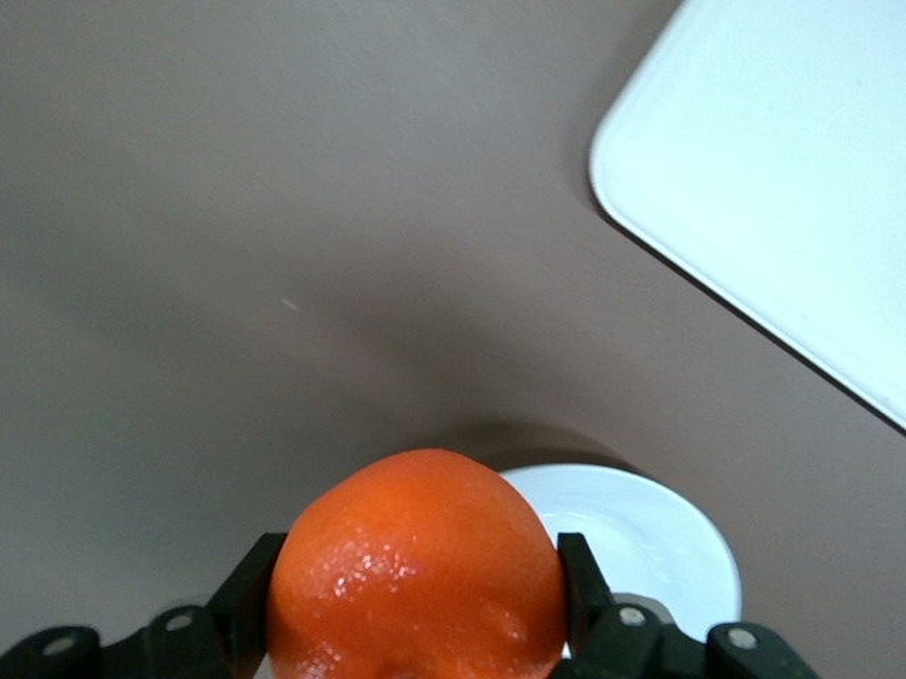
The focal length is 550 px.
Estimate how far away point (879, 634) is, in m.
0.390
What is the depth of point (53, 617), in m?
0.344
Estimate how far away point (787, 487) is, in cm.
34.7
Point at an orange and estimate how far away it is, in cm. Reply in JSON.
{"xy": [416, 572], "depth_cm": 12.1}
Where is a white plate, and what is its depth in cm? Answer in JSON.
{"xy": [658, 550], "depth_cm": 32.5}
